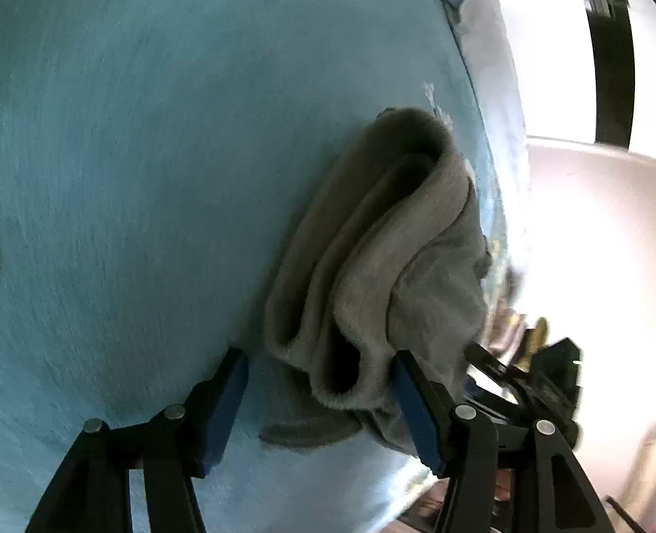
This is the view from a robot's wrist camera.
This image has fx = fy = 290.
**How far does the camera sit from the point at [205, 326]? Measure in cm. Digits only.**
10.1

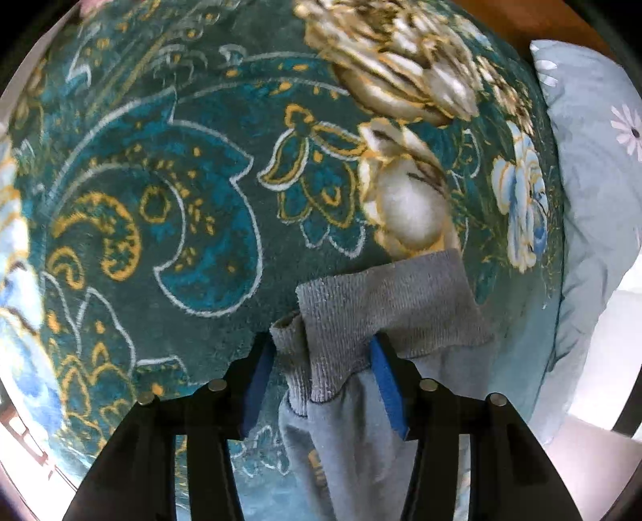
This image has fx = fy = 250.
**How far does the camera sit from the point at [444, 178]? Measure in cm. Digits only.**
15.8

